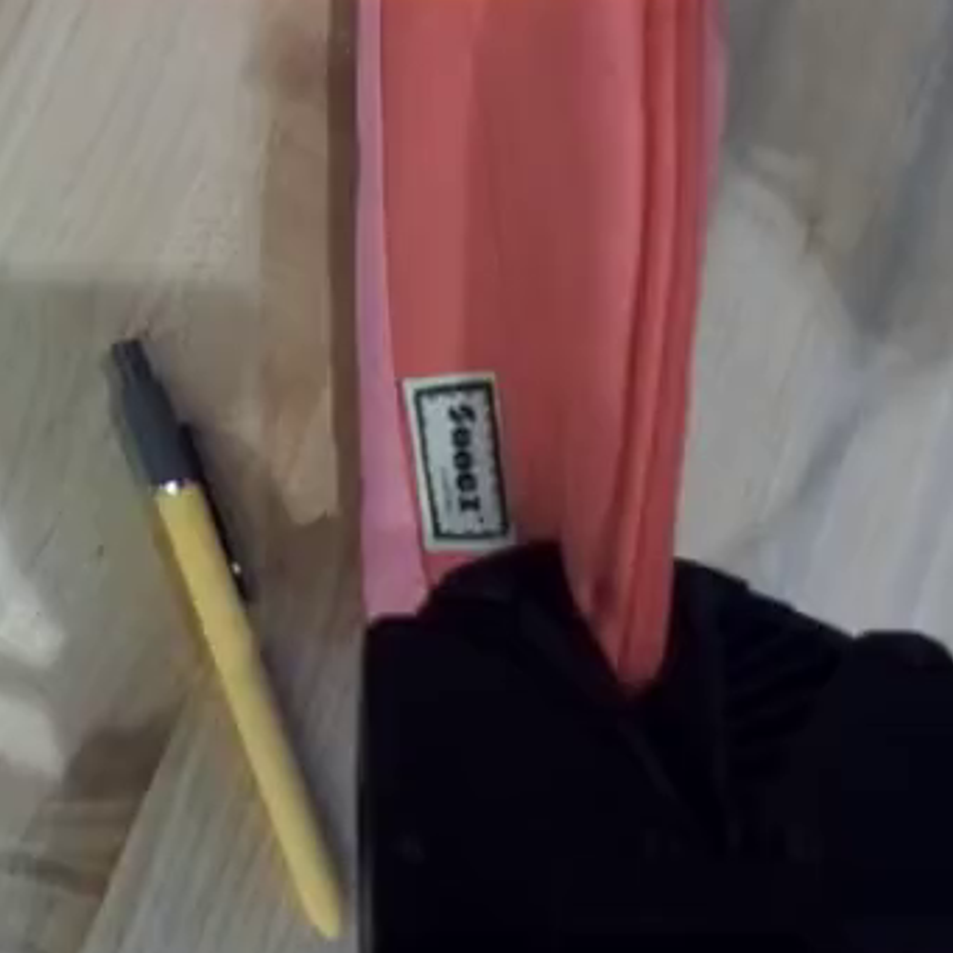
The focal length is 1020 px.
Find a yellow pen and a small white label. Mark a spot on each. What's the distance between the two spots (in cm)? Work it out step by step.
Yellow pen: pixel (160, 442), depth ~ 22.1 cm
Small white label: pixel (451, 403), depth ~ 19.0 cm
Difference in the image plane ~ 6.0 cm
Depth difference = 22.1 - 19.0 = 3.1 cm
Distance = sqrt(difference in the image plane**2 + depth difference**2) = sqrt(6.0**2 + 3.1**2) = 6.8 cm
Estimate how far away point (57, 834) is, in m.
0.223
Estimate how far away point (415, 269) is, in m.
0.194
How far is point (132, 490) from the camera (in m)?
0.227
